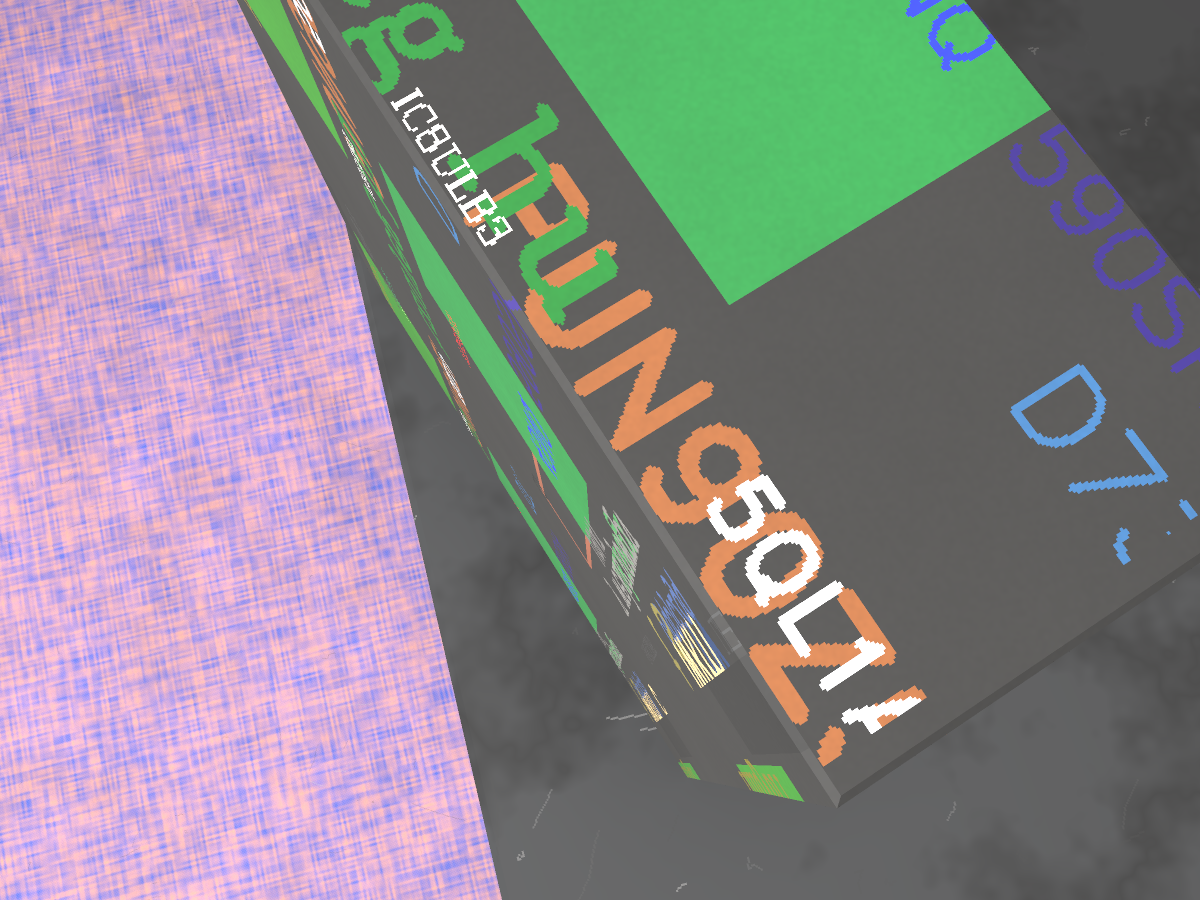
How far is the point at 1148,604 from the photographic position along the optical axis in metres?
0.324

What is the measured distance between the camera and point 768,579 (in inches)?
4.49

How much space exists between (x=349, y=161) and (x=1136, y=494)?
12.9 centimetres

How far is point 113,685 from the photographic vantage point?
36.73 inches

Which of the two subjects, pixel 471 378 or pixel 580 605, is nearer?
pixel 471 378

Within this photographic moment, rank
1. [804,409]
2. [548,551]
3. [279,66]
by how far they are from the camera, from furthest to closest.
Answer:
[548,551] > [279,66] > [804,409]

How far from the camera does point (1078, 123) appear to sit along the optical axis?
357 millimetres

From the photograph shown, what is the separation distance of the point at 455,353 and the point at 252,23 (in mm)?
67

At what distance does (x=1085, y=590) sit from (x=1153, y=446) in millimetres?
15

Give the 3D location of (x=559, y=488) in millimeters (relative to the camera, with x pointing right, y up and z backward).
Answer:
(-6, -6, -183)

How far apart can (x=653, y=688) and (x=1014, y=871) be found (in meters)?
0.127

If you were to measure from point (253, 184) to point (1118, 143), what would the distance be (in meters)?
0.809

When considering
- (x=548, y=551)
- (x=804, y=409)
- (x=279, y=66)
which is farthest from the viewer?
(x=548, y=551)

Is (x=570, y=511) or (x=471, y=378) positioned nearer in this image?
(x=570, y=511)

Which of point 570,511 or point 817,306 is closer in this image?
point 817,306

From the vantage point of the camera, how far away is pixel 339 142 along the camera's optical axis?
0.634ft

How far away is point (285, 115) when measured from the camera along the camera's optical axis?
3.424ft

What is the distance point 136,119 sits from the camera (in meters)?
1.044

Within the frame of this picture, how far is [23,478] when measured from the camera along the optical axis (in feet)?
3.185

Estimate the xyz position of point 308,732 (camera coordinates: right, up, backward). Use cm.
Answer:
(-21.4, -20.7, -92.4)

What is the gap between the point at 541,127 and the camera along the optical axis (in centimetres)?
12.5

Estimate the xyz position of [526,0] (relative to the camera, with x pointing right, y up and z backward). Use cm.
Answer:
(-0.7, 4.6, -12.8)

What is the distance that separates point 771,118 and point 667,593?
50 millimetres
